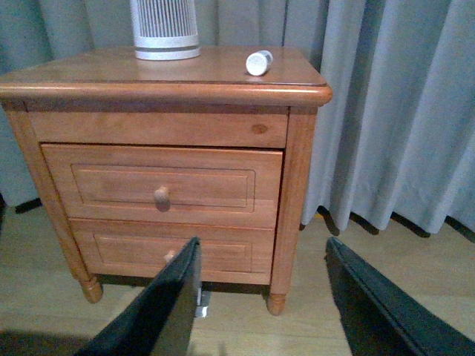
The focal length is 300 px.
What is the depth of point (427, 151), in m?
0.805
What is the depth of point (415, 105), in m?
0.695
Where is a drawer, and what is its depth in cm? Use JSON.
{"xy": [164, 186], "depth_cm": 49.0}
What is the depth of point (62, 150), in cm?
47.1
